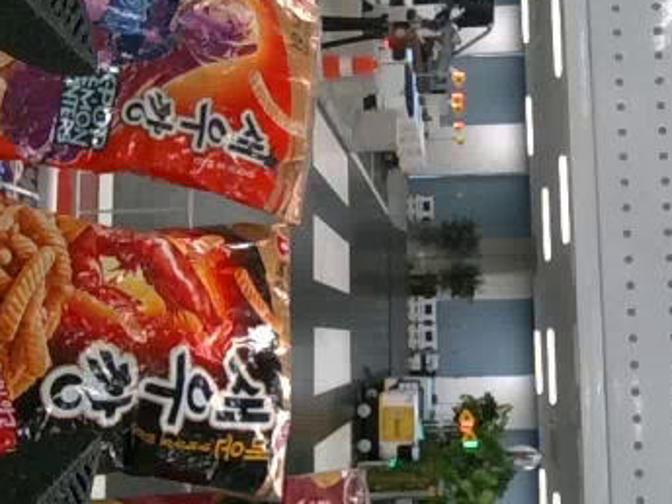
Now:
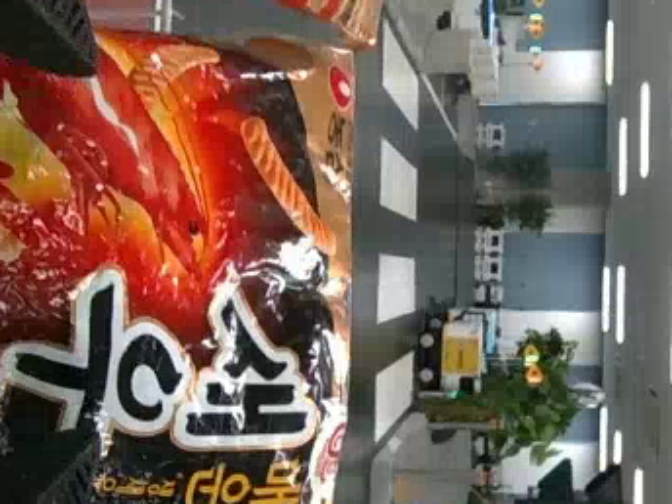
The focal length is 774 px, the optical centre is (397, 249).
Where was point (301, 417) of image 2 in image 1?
[267, 415]
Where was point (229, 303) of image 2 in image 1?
[232, 359]
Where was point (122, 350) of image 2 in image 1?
[188, 381]
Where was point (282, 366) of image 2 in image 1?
[257, 389]
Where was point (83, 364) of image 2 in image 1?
[173, 387]
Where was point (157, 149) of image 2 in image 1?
[200, 288]
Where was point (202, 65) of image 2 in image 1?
[217, 245]
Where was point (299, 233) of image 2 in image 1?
[264, 323]
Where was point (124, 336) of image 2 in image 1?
[189, 375]
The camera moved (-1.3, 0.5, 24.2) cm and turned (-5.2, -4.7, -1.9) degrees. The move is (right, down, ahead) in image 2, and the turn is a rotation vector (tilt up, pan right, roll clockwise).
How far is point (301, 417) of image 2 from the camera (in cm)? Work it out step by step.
Match in image 1: (267, 415)
Lens distortion: small
Corrected for the turn = (267, 415) rotated by (5.2, 4.7, 1.9) degrees = (329, 338)
Shift in y = 338 - 417 = -79 px
Pixels from centre = 338 - 249 = 89 px
Depth = (focal length · move down - pixels from centre · move ahead) / shift = (774 · 0.5 - 89 · 24.2) / (-79) = (387 - 2153.8) / (-79) = -1766.8 / (-79) = 22.4 cm
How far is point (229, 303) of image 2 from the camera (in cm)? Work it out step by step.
Match in image 1: (232, 359)
Lens distortion: small
Corrected for the turn = (232, 359) rotated by (5.2, 4.7, 1.9) degrees = (296, 283)
Shift in x = 296 - 229 = 67 px
Pixels from centre = 296 - 397 = -101 px
Depth = (focal length · move right - pixels from centre · move ahead) / shift = (774 · (-1.3) - (-101) · 24.2) / 67 = (-1006.2 - (-2444.2)) / 67 = 1438 / 67 = 21.5 cm
